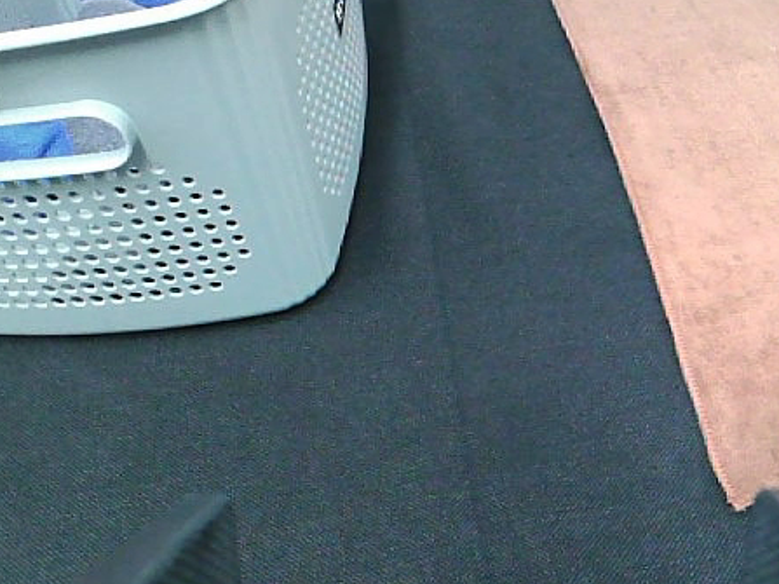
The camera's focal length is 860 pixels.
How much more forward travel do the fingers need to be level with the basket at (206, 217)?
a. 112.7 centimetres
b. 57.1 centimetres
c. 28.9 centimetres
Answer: c. 28.9 centimetres
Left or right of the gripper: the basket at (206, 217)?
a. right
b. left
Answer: b. left
